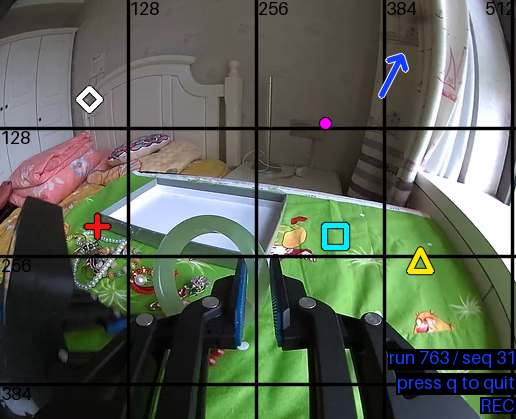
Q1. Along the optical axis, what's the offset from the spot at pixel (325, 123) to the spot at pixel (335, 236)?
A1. -64.6 cm

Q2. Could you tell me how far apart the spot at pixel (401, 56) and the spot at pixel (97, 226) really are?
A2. 99.5 cm

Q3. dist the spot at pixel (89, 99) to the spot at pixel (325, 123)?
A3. 194.9 cm

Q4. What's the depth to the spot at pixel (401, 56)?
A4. 46.3 cm

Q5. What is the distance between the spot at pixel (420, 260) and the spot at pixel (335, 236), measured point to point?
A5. 15.0 cm

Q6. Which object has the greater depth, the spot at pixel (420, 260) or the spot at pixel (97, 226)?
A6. the spot at pixel (97, 226)

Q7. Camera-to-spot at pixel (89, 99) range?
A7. 125.2 cm

